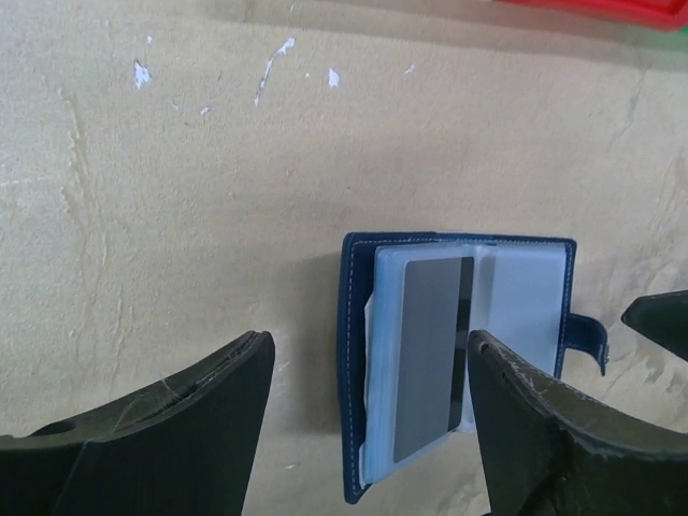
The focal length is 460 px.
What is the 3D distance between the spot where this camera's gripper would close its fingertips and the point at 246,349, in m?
0.041

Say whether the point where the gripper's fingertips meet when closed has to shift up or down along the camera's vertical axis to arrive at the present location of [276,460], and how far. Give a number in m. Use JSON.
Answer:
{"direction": "down", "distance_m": 0.062}

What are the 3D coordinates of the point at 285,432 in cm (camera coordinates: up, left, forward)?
(-7.6, 2.5, 20.5)

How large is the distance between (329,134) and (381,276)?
6.5 centimetres

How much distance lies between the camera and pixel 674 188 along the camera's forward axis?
280 millimetres

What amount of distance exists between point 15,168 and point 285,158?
0.289 feet

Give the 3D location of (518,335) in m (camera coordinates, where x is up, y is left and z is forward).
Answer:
(-0.041, -0.091, 0.232)

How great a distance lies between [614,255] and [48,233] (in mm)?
283

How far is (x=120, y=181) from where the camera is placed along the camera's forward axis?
17.1 centimetres

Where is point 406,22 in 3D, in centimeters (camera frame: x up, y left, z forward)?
(10.3, -2.8, 20.1)

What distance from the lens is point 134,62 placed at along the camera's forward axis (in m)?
0.168

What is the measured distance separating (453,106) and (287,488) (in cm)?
19.0

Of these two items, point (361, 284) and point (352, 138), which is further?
point (352, 138)

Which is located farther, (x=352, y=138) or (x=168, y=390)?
(x=352, y=138)

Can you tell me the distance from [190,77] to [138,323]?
0.301 feet

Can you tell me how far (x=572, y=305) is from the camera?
25.9cm

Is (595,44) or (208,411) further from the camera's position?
(595,44)

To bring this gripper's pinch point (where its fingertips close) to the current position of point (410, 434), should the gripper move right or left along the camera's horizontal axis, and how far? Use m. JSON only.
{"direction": "right", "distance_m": 0.020}

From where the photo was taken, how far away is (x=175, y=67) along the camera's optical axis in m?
0.172

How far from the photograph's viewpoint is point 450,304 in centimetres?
20.6

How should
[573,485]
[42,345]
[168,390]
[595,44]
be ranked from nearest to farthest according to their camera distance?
[573,485], [168,390], [42,345], [595,44]

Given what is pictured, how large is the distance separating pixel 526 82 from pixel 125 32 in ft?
0.586

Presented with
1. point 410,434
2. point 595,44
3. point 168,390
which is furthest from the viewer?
point 595,44

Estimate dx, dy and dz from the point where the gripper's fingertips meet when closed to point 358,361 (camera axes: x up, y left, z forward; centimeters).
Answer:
(-1.3, 0.2, 2.8)

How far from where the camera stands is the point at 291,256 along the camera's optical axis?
19.6cm

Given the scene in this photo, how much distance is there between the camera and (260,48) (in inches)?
7.15

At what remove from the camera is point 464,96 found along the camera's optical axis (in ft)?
0.708
